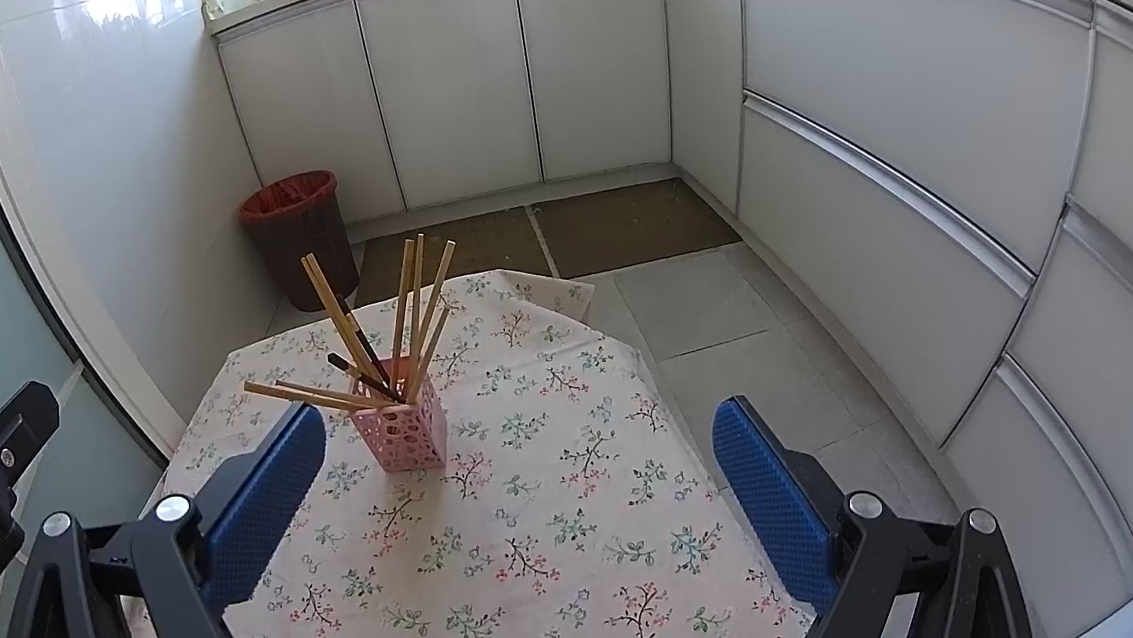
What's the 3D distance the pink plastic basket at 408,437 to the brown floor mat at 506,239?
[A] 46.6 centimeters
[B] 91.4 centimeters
B
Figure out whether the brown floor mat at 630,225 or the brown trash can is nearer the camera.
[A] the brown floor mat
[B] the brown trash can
B
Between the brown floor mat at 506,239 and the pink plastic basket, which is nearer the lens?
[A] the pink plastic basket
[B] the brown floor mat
A
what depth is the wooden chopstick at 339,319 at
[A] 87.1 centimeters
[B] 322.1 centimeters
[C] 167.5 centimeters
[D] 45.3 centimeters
D
